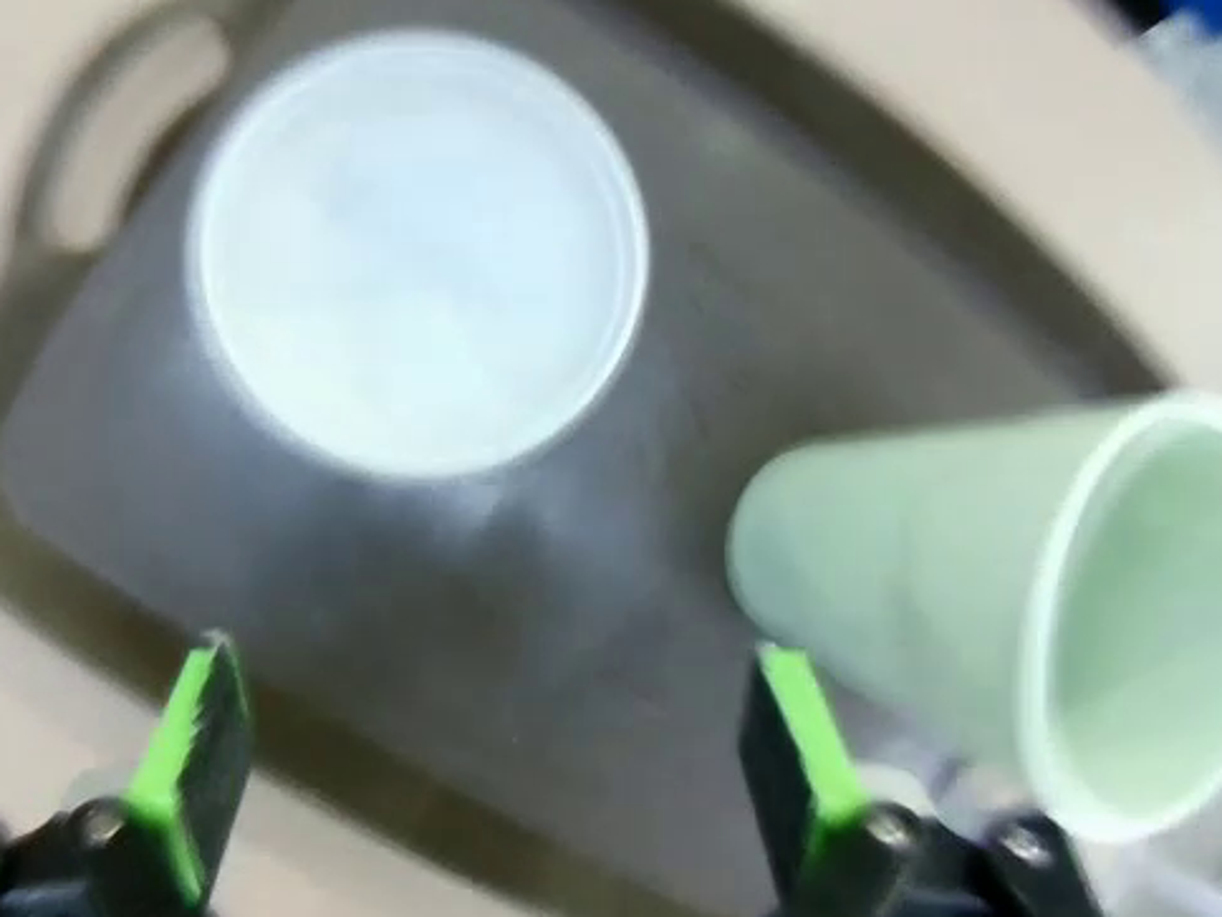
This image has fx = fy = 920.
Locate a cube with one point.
The camera can't see the cube from here.
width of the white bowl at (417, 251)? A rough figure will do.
117 mm.
